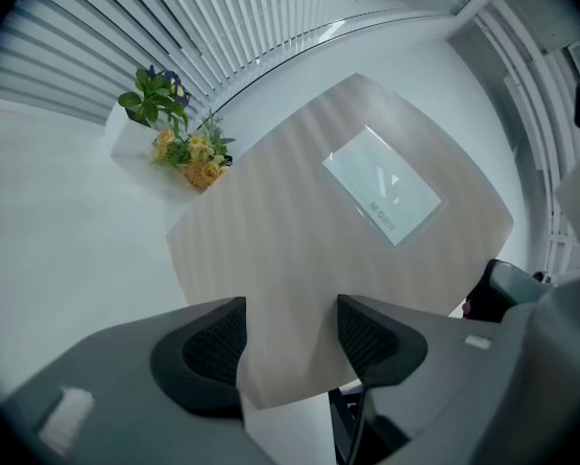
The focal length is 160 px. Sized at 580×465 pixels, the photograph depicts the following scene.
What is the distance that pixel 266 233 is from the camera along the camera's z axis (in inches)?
4.48

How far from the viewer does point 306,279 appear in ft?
0.341

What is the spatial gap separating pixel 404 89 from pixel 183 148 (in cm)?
90.6

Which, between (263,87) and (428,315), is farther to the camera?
(263,87)

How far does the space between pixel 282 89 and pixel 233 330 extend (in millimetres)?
586

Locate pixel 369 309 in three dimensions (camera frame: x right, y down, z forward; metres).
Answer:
(0.040, 0.040, 0.072)

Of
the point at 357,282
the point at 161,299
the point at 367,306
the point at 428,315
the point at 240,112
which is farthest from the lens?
the point at 240,112

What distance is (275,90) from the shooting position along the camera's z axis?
1.222ft

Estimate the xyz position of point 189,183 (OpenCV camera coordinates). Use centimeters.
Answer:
(-22.7, -10.6, 31.2)

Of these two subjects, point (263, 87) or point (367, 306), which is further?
point (263, 87)

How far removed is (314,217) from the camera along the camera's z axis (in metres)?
0.107

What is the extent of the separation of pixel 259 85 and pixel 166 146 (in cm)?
29.3

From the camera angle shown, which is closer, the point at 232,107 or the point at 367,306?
the point at 367,306

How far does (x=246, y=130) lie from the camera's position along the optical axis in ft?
1.398

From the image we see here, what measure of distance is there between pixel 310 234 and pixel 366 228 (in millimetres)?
38

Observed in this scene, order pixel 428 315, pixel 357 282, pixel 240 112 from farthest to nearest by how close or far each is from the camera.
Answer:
pixel 240 112
pixel 357 282
pixel 428 315

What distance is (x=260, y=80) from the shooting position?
1.015 feet

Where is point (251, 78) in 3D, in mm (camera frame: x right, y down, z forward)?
(-108, -399, 300)

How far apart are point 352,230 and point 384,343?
2.67 inches

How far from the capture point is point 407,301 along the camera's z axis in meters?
0.083

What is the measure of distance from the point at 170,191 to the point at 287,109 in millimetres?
414

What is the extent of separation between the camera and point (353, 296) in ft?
0.305

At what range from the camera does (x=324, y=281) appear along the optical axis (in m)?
0.101
